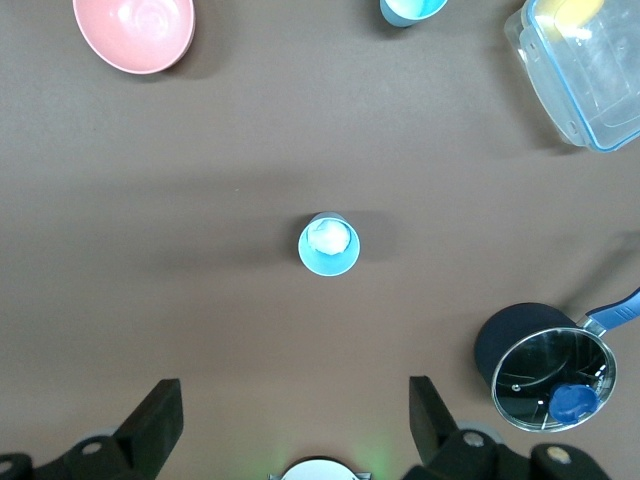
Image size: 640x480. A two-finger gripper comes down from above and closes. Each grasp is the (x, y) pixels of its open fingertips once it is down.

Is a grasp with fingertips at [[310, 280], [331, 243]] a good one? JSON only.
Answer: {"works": true}

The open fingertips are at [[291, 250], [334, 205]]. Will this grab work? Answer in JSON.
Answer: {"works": true}

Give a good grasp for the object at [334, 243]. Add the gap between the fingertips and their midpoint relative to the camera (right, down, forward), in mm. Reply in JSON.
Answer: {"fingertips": [[297, 239], [360, 238]], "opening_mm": 90, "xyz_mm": [9, -4, 553]}

